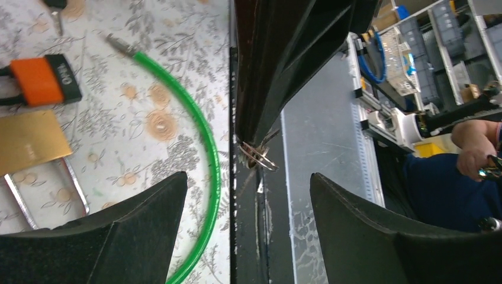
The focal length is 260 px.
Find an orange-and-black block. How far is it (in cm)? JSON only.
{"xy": [44, 80], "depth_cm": 22.9}
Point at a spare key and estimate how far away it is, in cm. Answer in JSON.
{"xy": [56, 12], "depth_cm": 26.9}
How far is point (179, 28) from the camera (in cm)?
38.2
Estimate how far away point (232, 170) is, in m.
0.384
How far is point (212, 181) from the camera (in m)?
0.351
